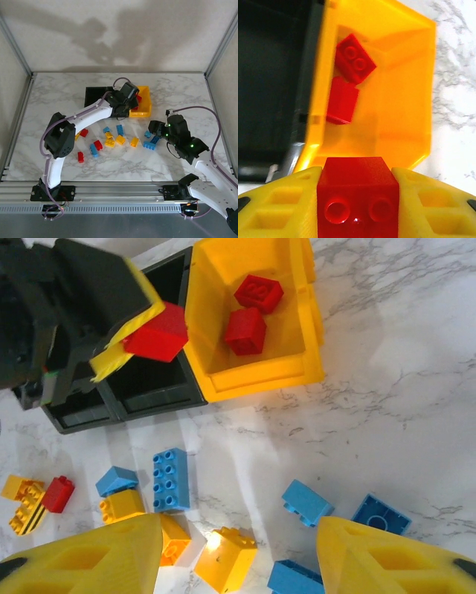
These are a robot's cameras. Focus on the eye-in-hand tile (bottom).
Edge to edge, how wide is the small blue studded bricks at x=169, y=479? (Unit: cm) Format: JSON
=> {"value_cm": 3.7}
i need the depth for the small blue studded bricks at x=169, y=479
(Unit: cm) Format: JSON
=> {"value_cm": 30.3}
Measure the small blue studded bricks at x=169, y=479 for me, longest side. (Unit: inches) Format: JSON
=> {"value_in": 2.5}
